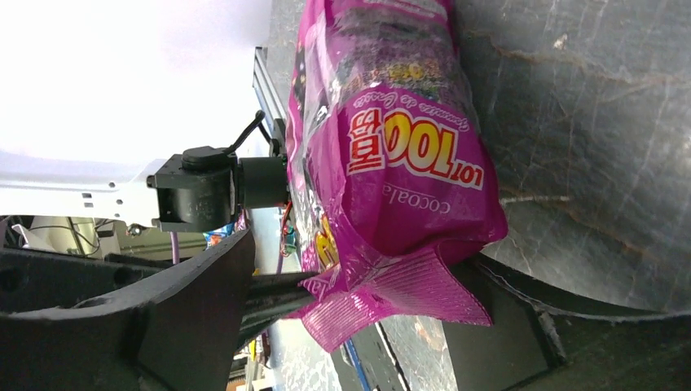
### How far away does the surface at (x=658, y=173) sit from the point where this was shot, in inches? Just the number.
4.0

### Guess how far the surface at (x=50, y=236) is from the lens. I need it in inches. Just the number.
26.0

### Estimate the distance from the camera to the surface at (x=334, y=145). I need it in inches. Just the number.
4.4

